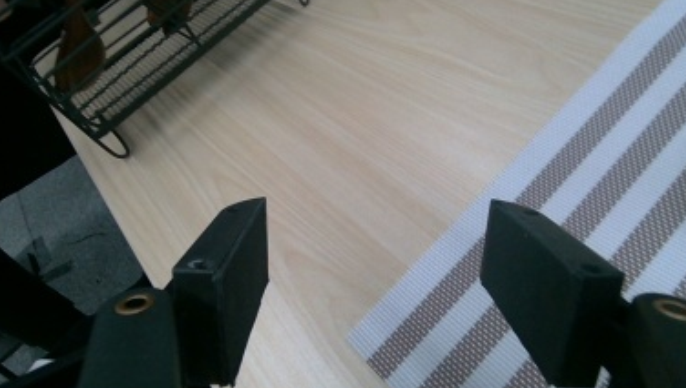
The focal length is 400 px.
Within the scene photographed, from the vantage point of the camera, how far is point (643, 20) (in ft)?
0.734

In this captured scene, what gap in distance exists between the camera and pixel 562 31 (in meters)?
0.237

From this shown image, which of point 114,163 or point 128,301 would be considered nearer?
point 128,301

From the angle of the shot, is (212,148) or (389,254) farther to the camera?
(212,148)

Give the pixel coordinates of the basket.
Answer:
(134,33)

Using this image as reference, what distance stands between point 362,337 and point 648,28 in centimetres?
22.8

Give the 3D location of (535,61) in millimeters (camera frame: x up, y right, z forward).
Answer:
(77, 112, 232)

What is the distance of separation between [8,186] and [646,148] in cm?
146.0

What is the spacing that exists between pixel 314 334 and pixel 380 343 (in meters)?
0.031

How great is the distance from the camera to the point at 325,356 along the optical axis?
177 millimetres

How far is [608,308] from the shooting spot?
0.068 m

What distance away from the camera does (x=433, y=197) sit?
20.4 cm

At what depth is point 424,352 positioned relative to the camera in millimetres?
167

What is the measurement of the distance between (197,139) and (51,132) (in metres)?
1.100

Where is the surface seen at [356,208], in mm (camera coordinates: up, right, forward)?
(-8, 7, 214)

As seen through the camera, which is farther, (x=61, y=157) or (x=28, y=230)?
(x=28, y=230)

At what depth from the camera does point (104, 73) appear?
37.5 cm

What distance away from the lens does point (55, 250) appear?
1.222 m
